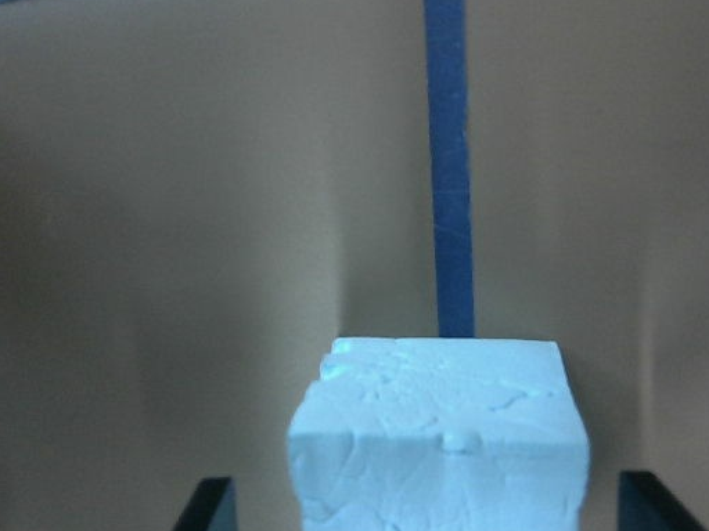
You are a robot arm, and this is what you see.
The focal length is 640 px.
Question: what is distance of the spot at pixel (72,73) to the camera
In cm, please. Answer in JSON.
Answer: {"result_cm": 18.3}

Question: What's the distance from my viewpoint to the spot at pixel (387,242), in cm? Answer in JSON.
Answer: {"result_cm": 17.7}

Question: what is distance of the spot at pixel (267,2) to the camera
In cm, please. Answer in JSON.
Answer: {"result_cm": 16.8}

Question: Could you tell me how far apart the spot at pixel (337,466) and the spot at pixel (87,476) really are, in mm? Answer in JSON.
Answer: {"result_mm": 123}

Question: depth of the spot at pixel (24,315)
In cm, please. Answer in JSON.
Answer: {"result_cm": 20.5}

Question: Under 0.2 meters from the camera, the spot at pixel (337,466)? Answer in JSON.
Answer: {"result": true}

